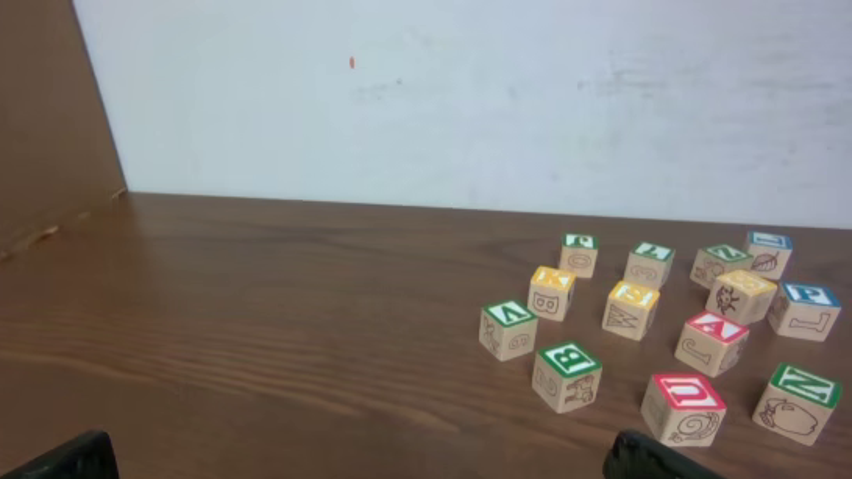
If x-coordinates increased from the right edge toward the left edge, would the pale block seen at (x=565, y=365) have a lower x-coordinate than the cube seen at (x=798, y=403)?

no

Starting at the pale block seen at (x=565, y=365) in the picture, which horizontal direction leads away from the cube seen at (x=798, y=403), right or left?

left

